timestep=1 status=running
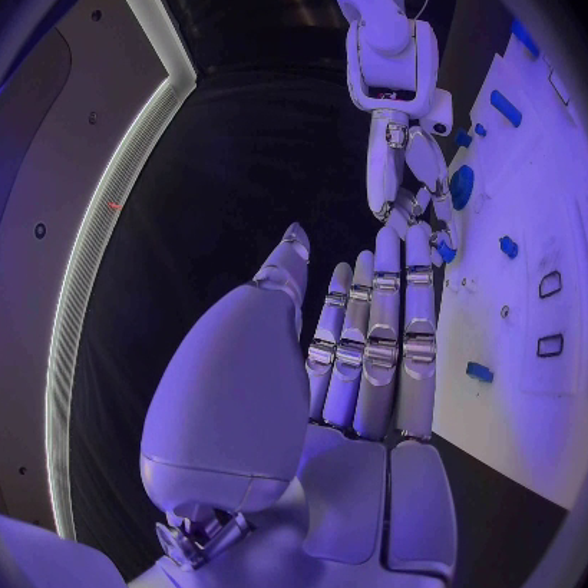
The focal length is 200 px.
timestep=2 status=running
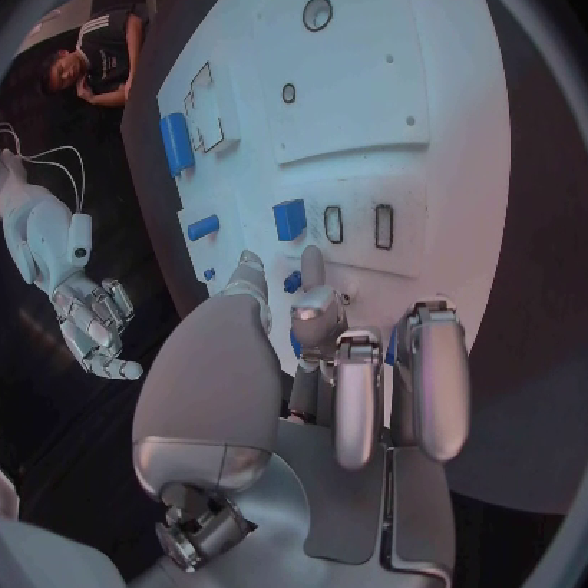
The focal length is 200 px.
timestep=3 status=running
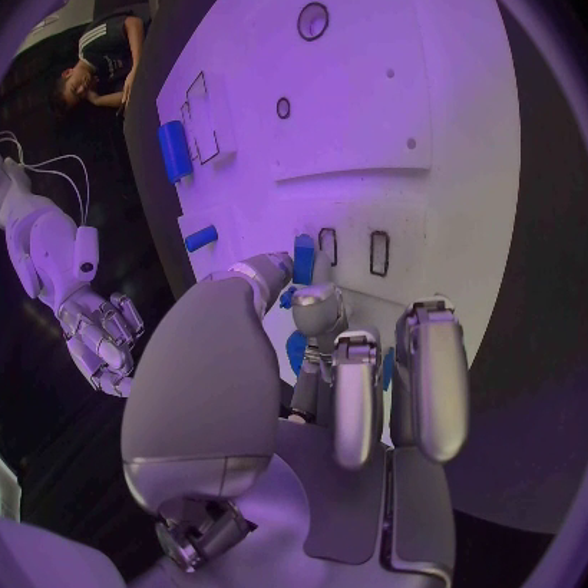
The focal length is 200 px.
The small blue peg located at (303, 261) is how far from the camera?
approximately 0.128m
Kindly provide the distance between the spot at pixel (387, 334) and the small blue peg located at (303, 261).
approximately 0.075m
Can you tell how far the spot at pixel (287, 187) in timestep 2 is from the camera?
approximately 0.150m
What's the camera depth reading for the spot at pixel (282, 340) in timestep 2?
approximately 0.240m
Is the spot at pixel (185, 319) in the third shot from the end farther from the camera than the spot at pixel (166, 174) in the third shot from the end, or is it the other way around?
the spot at pixel (166, 174) in the third shot from the end
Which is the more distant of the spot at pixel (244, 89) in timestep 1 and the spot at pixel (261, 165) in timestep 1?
the spot at pixel (244, 89) in timestep 1
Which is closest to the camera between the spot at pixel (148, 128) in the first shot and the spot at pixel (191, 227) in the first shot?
the spot at pixel (191, 227) in the first shot
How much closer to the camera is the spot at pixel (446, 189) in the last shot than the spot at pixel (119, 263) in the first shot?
0.673m
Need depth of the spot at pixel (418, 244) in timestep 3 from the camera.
approximately 0.096m
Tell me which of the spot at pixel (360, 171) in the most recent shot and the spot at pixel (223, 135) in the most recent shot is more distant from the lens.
the spot at pixel (223, 135) in the most recent shot
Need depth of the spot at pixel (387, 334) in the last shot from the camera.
approximately 0.133m
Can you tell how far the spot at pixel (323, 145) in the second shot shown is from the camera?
approximately 0.117m
